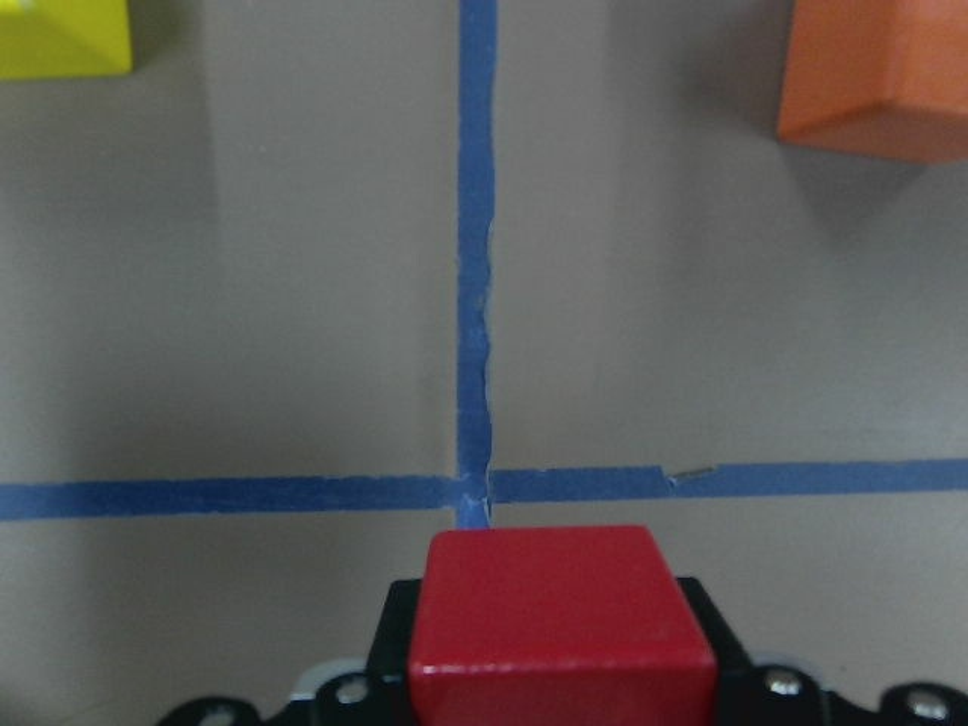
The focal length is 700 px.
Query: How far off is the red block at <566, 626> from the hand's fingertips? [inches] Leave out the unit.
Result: 1.8
